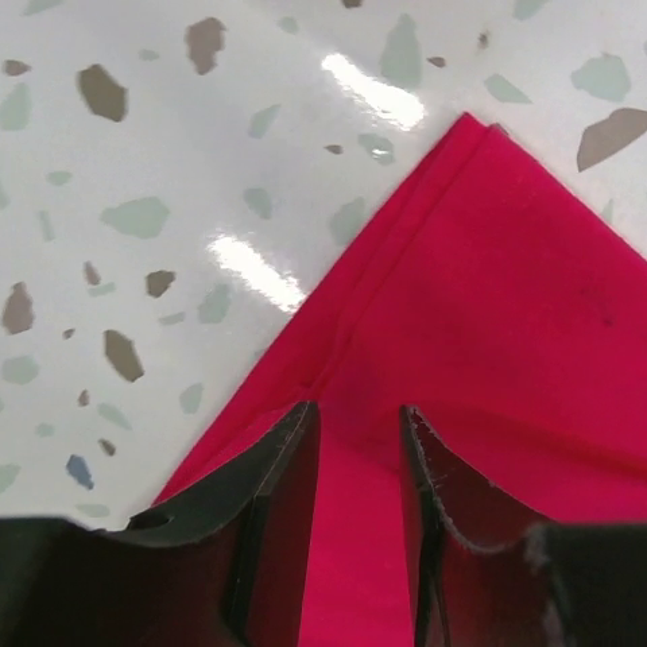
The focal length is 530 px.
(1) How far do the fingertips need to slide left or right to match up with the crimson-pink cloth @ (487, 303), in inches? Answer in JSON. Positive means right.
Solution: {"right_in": 1.7}
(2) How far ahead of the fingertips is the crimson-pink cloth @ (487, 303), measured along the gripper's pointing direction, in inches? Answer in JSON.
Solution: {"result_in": 1.8}
